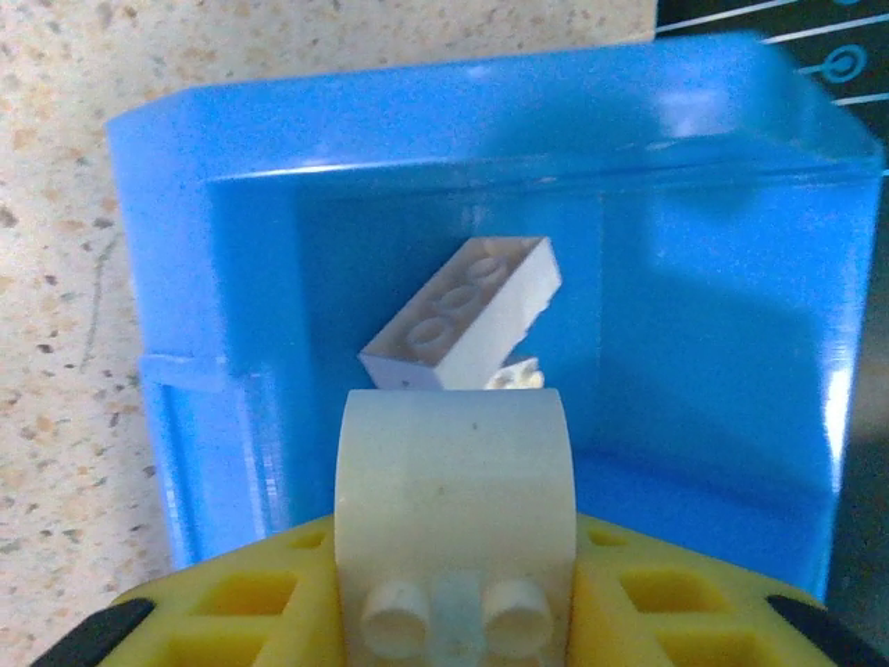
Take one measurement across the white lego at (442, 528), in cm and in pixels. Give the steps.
True span ≈ 3.2 cm
Edge pixels: (335, 528), (575, 528)
Apparent span = 575 - 335 = 240 px
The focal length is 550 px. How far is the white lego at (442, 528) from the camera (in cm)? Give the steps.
Distance from the camera = focal length * true span / apparent span = 550 * 3.2 / 240 = 7.3 cm
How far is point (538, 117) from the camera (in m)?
0.06
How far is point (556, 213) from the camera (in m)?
0.23
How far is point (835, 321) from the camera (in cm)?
21.3
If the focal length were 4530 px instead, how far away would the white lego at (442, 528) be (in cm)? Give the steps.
Distance from the camera = focal length * true span / apparent span = 4530 * 3.2 / 240 = 60.4 cm
